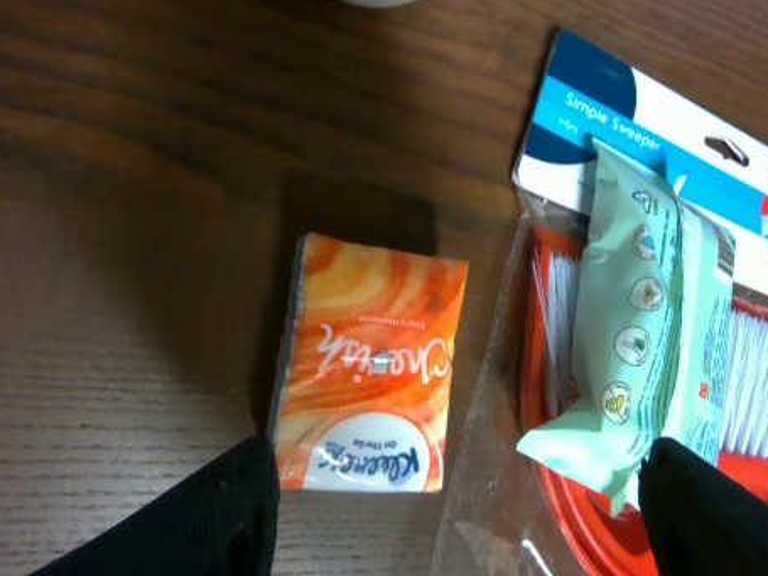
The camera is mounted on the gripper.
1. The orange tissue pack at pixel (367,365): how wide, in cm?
approx. 5.1 cm
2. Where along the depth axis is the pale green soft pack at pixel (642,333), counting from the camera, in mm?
approx. 180 mm
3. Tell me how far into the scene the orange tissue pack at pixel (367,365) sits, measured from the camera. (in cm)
approx. 16.0 cm
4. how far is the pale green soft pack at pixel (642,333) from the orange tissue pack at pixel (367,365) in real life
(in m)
approx. 0.089 m
